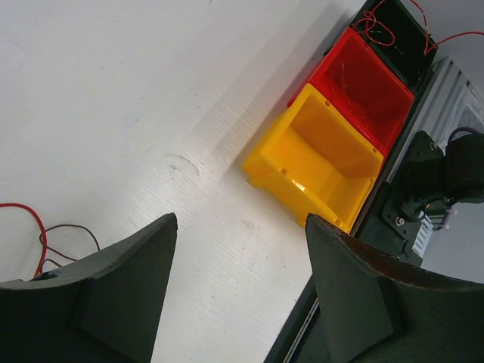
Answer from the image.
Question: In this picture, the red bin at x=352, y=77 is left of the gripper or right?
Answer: right

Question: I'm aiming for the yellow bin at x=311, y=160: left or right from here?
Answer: right

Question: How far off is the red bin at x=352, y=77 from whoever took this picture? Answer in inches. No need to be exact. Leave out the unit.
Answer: 17

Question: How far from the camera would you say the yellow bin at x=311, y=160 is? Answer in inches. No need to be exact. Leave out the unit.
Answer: 17

